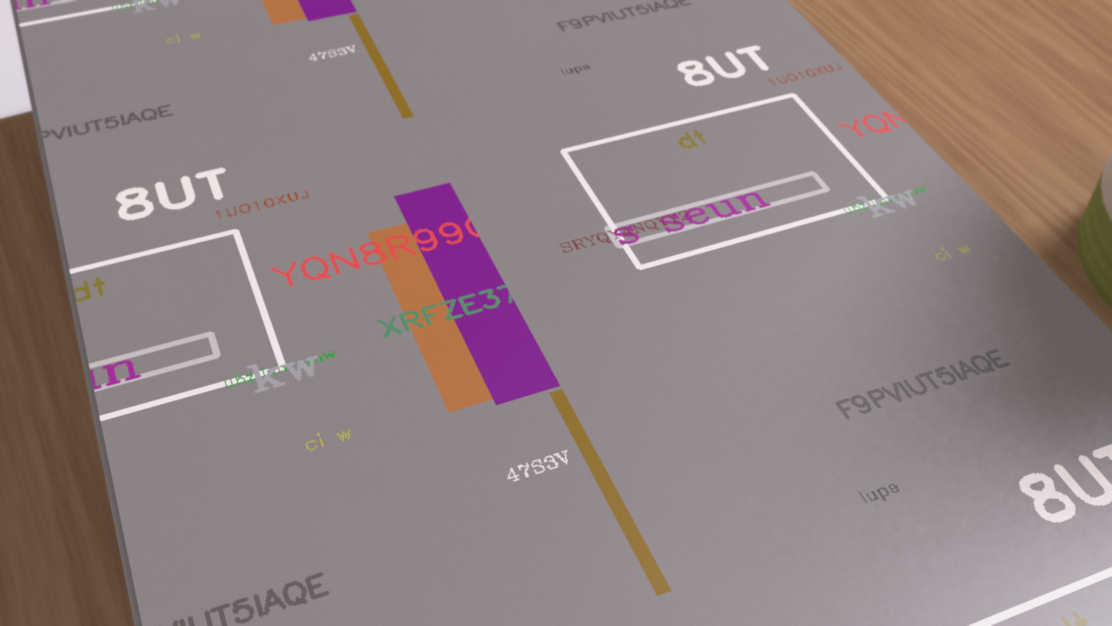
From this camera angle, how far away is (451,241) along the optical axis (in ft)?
0.658

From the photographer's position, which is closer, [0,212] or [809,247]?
[809,247]

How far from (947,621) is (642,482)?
0.043 m

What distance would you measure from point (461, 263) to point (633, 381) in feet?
0.120

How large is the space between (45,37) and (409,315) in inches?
4.18

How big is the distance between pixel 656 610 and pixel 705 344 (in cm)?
4.7

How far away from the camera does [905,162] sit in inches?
8.58

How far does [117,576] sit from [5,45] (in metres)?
0.159

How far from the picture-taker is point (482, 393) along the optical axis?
0.178 metres

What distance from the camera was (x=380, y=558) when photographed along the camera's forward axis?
6.24 inches

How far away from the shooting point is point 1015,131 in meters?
0.280

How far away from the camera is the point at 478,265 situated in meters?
0.197

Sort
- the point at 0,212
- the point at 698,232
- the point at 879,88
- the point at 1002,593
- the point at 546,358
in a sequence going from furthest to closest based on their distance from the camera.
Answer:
the point at 879,88 > the point at 0,212 > the point at 698,232 > the point at 546,358 > the point at 1002,593

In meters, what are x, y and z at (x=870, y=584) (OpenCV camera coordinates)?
(0.041, 0.035, 0.158)

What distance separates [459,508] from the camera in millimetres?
164

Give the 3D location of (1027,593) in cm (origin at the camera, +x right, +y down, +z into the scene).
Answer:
(6.1, 3.6, 15.8)

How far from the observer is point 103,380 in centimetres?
17.8

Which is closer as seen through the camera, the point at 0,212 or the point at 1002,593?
the point at 1002,593

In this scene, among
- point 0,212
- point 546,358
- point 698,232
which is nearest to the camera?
point 546,358

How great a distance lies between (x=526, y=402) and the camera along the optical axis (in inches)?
6.98

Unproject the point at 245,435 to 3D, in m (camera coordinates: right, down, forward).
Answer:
(-0.044, 0.017, 0.172)

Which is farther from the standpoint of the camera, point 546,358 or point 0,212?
point 0,212

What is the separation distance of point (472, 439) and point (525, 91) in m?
0.083
